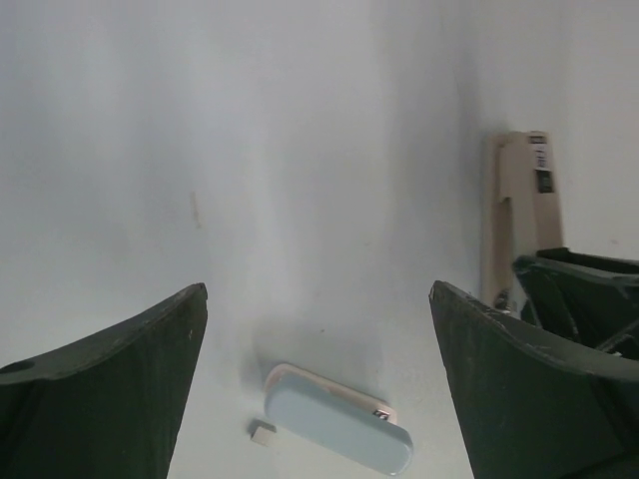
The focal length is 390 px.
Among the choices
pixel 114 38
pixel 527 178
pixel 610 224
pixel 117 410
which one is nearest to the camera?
pixel 117 410

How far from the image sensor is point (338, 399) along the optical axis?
0.867 ft

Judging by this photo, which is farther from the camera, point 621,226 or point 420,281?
point 621,226

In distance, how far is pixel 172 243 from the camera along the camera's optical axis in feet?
0.849

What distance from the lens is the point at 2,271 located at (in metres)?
0.241

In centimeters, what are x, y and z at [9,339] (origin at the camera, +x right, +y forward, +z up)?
(-20.1, 24.7, -6.2)

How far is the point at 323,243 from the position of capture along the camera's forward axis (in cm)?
27.9

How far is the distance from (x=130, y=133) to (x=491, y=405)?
9.71 inches

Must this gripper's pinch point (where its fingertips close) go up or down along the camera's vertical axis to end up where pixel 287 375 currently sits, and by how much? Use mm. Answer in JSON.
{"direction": "down", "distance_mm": 72}

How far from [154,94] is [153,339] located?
0.642ft

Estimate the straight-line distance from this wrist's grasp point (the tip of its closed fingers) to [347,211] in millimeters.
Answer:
137

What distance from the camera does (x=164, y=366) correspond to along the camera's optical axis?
0.108 meters

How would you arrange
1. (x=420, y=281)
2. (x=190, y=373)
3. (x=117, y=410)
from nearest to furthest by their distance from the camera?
(x=117, y=410) < (x=190, y=373) < (x=420, y=281)

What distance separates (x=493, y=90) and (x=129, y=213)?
0.272 meters

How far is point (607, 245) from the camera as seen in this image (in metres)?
0.326

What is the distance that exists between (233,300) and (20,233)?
13.8 cm

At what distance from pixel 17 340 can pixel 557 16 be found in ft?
1.447

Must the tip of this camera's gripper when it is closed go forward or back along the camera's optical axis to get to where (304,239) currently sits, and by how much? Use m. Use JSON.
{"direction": "forward", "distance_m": 0.126}

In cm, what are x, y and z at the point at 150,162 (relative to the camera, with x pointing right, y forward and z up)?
(-11.1, 24.9, 5.2)

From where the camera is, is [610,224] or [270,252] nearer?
[270,252]

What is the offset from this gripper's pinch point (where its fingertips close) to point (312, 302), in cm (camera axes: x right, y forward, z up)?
(-0.6, 13.4, -2.6)

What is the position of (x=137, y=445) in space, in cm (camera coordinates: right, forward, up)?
(-4.5, 9.3, -4.9)

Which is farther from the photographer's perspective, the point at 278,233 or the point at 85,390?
the point at 278,233

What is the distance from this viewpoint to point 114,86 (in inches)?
9.42

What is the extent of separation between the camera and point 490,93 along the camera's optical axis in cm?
28.8

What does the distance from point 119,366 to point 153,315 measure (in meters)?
0.023

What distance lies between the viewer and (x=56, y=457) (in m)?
0.067
